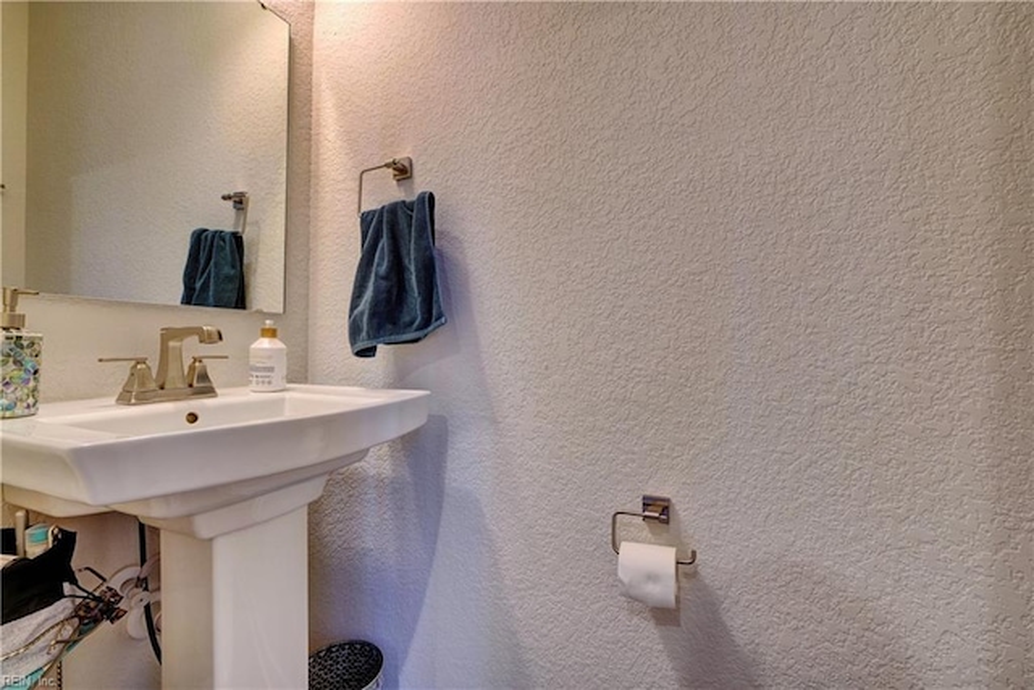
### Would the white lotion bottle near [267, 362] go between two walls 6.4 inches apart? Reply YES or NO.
YES.

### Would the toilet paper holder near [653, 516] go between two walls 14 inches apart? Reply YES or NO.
YES.

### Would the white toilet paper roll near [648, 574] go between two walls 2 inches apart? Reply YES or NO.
NO.

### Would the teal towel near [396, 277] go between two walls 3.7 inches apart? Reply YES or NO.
NO.

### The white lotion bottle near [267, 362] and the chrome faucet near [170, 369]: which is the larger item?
The chrome faucet.

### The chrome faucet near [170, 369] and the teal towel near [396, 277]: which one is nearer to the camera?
The chrome faucet.

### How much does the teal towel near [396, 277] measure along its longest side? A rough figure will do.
13 inches.

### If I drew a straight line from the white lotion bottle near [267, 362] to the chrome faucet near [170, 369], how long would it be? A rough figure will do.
6 inches.

